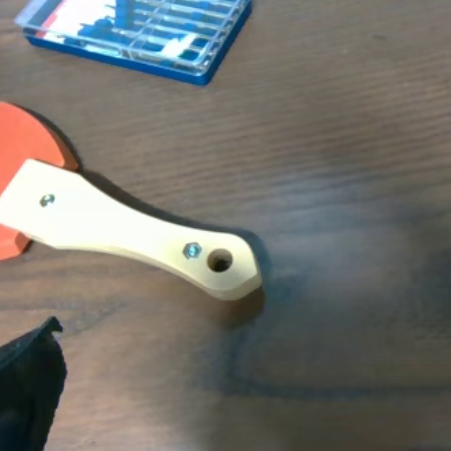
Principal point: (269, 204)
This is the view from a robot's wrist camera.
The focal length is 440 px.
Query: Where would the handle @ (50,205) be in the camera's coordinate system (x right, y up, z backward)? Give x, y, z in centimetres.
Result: (-10.0, -0.1, -20.2)
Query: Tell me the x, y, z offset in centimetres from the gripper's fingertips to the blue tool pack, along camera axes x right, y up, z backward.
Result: (-7.4, 14.8, -17.2)
